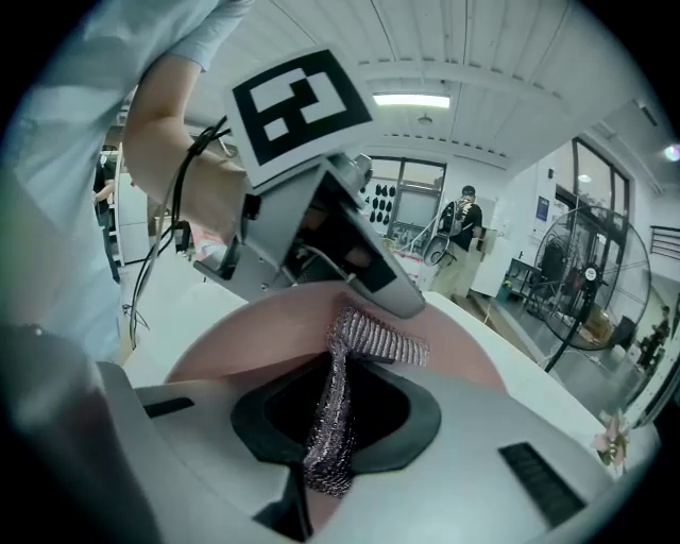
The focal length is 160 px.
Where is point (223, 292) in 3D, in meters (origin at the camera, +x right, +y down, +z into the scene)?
(-0.232, 0.036, 0.273)

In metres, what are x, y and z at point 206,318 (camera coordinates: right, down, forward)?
(-0.218, 0.071, 0.209)

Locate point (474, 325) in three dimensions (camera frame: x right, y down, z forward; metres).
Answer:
(0.335, 0.129, 0.325)

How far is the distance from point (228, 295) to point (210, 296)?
1.38 inches

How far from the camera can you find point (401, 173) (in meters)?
3.09

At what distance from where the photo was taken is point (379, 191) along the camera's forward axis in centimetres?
340.0

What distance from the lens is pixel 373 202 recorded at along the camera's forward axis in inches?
138.77

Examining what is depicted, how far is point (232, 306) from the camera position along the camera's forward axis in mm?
249

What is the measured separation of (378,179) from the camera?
10.961 ft

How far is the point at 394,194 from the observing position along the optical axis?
3276 mm

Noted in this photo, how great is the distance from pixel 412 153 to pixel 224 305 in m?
3.94

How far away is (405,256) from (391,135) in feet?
8.52

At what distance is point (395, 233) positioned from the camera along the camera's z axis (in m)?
3.46

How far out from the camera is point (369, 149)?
10.008ft

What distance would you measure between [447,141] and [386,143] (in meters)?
1.25

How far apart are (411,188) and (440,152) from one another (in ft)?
3.13

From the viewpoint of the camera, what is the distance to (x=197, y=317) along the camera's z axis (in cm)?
20.4
